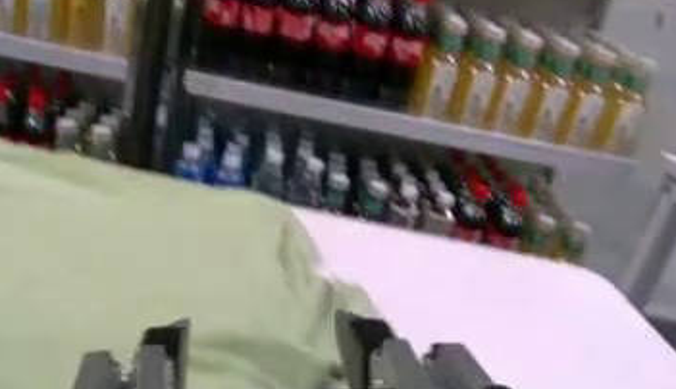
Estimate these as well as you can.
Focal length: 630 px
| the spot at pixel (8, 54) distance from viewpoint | 111.4 cm |
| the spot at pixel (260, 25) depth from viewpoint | 117.8 cm |
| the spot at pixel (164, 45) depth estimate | 106.6 cm |
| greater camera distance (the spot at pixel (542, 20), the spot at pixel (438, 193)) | the spot at pixel (542, 20) |
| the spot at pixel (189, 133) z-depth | 133.3 cm |
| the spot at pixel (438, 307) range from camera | 43.1 cm |
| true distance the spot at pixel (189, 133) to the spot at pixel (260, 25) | 29.9 cm |
